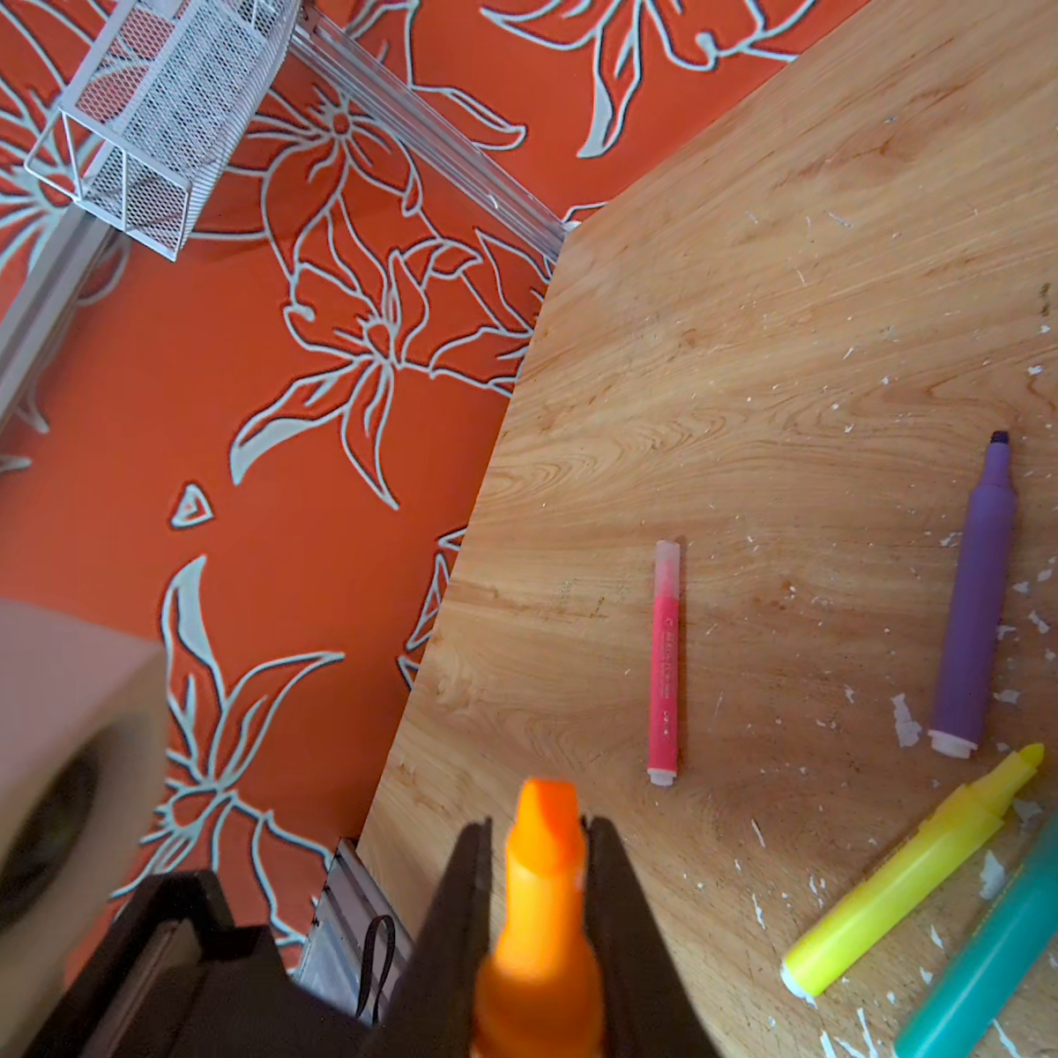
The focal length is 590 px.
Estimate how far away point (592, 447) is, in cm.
51.7
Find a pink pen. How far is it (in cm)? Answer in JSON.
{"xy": [665, 661], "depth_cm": 34.2}
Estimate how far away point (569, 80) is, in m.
0.613
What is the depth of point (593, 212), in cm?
75.7
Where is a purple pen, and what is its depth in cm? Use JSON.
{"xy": [975, 596], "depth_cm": 22.6}
